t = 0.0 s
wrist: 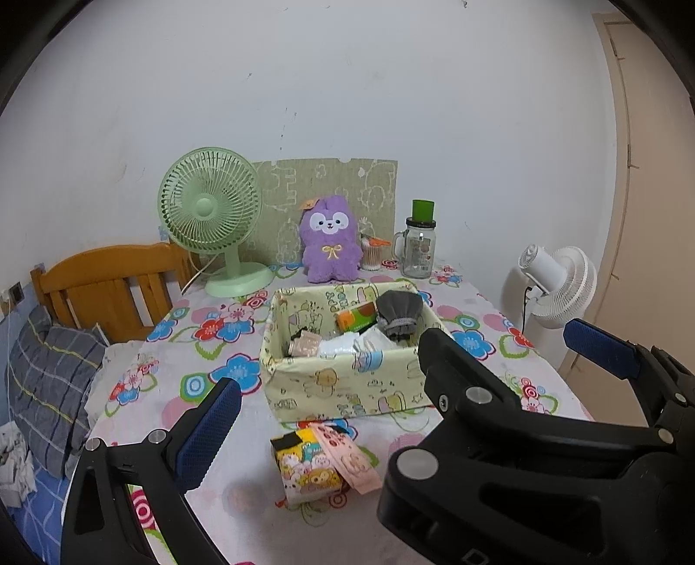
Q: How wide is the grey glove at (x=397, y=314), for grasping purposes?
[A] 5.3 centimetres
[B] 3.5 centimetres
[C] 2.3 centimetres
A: A
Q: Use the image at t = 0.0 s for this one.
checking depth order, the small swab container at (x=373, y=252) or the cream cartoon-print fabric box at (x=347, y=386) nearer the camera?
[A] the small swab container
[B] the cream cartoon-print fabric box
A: B
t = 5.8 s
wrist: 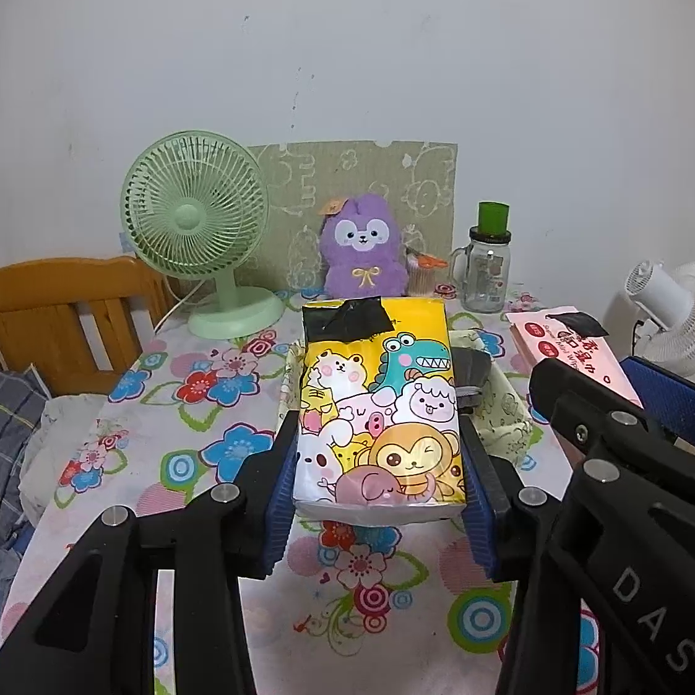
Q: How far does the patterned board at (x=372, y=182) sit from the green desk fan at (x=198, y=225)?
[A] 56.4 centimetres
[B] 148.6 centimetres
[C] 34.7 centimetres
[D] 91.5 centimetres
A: C
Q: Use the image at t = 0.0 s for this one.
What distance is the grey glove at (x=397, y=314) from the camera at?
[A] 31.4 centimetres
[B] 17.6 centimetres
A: A
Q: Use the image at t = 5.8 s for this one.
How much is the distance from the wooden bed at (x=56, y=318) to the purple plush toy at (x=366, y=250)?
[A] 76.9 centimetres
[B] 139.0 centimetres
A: A
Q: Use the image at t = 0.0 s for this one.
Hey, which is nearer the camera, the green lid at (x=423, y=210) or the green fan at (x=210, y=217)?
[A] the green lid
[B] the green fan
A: B
